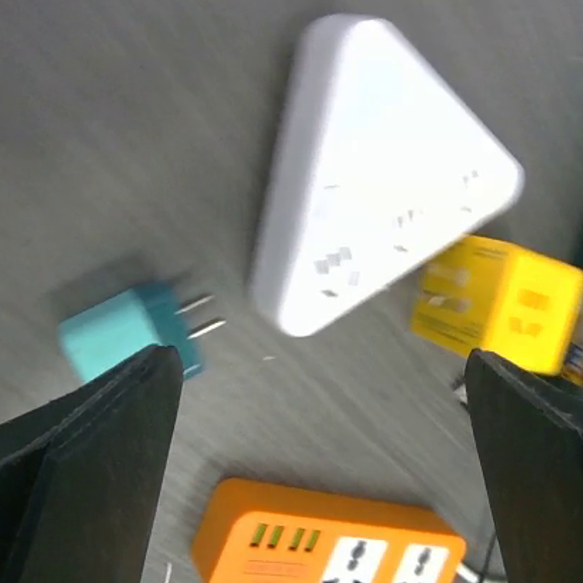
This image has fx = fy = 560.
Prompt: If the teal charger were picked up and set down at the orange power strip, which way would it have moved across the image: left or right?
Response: Right.

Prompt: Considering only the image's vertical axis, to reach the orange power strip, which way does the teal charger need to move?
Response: Down.

